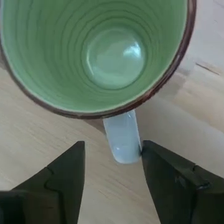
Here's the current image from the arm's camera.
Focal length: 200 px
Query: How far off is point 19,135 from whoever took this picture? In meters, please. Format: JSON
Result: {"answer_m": 0.171}
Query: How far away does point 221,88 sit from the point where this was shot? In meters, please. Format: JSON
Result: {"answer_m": 0.176}
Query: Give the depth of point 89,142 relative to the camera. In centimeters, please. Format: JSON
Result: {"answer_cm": 17.6}
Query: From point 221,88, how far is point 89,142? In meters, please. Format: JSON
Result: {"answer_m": 0.120}
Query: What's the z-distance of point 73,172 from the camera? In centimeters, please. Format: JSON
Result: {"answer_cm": 7.2}
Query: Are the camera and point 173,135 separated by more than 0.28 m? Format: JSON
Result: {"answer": false}
